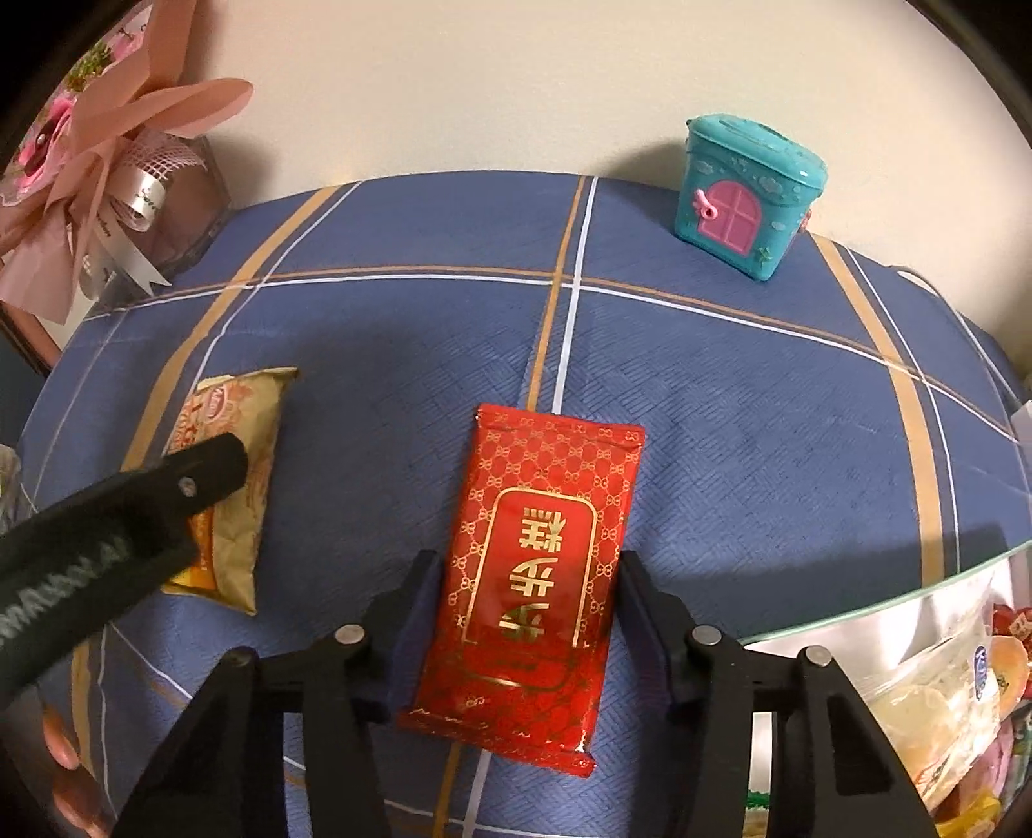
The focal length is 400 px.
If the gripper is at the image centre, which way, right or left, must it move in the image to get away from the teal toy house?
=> left
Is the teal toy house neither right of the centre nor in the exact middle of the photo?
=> no
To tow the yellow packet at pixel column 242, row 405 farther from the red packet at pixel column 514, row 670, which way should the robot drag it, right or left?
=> left
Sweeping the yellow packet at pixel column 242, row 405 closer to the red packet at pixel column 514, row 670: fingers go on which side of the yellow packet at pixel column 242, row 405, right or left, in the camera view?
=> left
